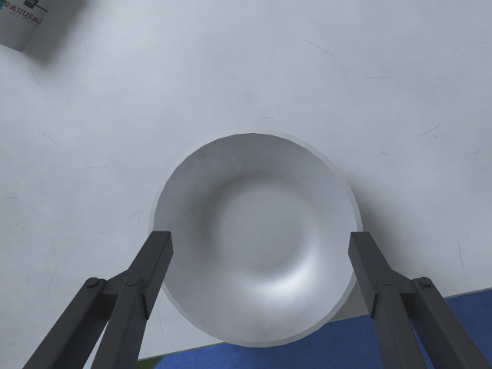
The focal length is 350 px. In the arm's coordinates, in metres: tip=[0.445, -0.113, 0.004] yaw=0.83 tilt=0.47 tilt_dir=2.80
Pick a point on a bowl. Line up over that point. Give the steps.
Bowl: pixel (257, 237)
Spot straight below the gripper: (276, 228)
Error right in the picture ≈ -0.013 m
Error up in the picture ≈ -0.006 m
Picture right, in the arm's axes = (cos(yaw), sin(yaw)) = (cos(0.83), sin(0.83)) = (0.675, 0.738)
Picture up, in the arm's axes = (-sin(yaw), cos(yaw)) = (-0.738, 0.675)
Move = error right × picture right + error up × picture up = -0.013 × (0.675, 0.738) + (-0.006) × (-0.738, 0.675) = (-0.004, -0.014) m
Target = tip + move = (0.445, -0.113) + (-0.004, -0.014) = (0.441, -0.127) m
Distance to move = √((-0.004)² + (-0.014)²) = 0.015 m
Already lined up (within 0.02 m)? 0.015 < 0.02, so yes
